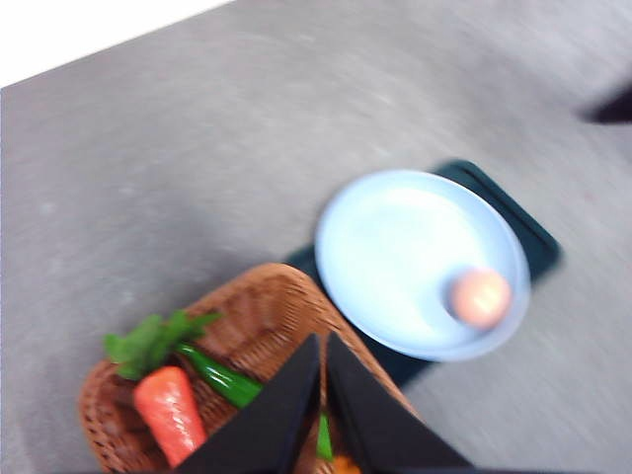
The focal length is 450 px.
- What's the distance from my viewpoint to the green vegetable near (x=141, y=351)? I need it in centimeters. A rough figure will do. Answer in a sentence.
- In this image, the depth of the green vegetable near (x=141, y=351) is roughly 34 cm.
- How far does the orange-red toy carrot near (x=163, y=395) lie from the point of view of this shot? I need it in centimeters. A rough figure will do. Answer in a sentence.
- The distance between the lens and the orange-red toy carrot near (x=163, y=395) is 33 cm.
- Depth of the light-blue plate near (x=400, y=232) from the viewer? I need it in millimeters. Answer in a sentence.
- Looking through the camera, the light-blue plate near (x=400, y=232) is about 489 mm away.
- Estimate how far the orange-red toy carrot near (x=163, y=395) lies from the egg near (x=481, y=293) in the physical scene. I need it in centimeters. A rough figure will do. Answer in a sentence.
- The 3D distance between the egg near (x=481, y=293) and the orange-red toy carrot near (x=163, y=395) comes to 29 cm.
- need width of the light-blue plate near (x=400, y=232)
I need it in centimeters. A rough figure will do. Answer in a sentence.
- The width of the light-blue plate near (x=400, y=232) is 23 cm.
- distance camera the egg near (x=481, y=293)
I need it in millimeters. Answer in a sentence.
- In this image, the depth of the egg near (x=481, y=293) is roughly 421 mm.
